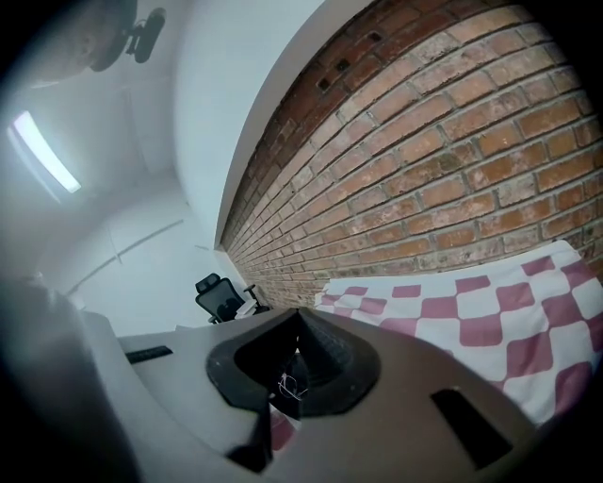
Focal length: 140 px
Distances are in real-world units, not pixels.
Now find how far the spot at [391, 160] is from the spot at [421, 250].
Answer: 25.4 cm
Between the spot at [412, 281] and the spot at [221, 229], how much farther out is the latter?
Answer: 99.0 cm
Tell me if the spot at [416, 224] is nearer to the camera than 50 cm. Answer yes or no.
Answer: Yes
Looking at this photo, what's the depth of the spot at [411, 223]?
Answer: 32.4 cm
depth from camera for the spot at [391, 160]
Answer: 28.9 cm
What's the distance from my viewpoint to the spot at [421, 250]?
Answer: 33.0 cm
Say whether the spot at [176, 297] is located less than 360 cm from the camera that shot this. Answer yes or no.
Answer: Yes
